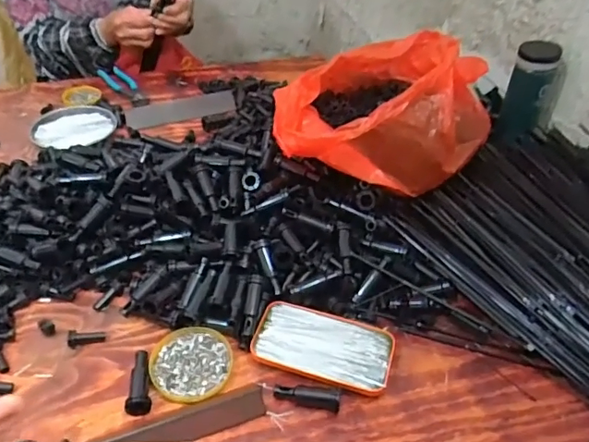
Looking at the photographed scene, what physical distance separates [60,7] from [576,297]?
1.202 metres

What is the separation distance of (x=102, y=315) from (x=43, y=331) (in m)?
0.062

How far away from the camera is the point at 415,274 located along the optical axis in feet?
2.045

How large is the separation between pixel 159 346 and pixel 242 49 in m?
1.617

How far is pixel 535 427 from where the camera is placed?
1.662 feet

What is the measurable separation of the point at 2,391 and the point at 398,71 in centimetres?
68.5

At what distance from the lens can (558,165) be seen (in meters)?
0.683

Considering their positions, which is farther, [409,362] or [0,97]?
[0,97]

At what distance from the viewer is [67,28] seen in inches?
44.87

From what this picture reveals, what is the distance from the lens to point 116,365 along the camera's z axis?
0.539 metres

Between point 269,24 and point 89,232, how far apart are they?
1.495m

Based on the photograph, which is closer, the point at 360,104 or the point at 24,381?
the point at 24,381

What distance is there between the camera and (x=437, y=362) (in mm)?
552

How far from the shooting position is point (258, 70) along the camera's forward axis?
3.501 ft

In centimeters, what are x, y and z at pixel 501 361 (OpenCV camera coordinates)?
(22.6, 15.2, 55.9)

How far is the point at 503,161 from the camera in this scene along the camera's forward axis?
0.711m

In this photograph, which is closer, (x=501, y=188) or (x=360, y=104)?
(x=501, y=188)

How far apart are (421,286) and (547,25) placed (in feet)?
1.639

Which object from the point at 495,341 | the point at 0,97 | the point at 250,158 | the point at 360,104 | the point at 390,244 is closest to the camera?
the point at 495,341

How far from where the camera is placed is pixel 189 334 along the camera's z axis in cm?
56.7

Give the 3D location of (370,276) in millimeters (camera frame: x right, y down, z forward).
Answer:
(89, 65, 601)

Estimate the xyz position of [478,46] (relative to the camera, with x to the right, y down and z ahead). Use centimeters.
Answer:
(35.0, -33.1, 97.5)

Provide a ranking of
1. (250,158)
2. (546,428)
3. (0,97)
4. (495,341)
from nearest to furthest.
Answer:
(546,428)
(495,341)
(250,158)
(0,97)
